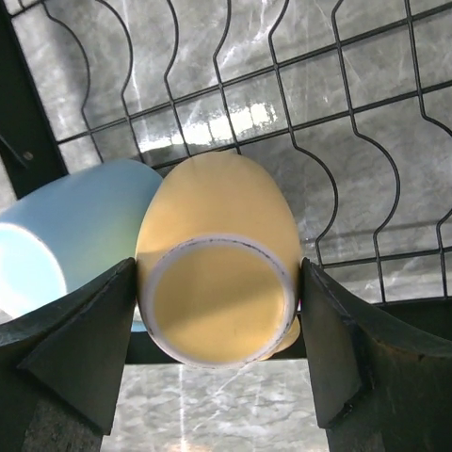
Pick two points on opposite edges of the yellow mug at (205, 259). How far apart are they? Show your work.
Physical size: about 6.1 cm
Opposite edges: (137, 259), (300, 259)
Size in pixels = 300 - 137 = 163 px
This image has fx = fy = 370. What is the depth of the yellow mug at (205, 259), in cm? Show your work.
Distance = focal length * physical size / size in pixels = 370 * 6.1 / 163 = 13.8 cm
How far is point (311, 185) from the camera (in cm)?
25.2
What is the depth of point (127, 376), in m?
0.37
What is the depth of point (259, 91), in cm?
24.3
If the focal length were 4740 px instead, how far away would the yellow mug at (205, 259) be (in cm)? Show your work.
Distance = focal length * physical size / size in pixels = 4740 * 6.1 / 163 = 177.4 cm
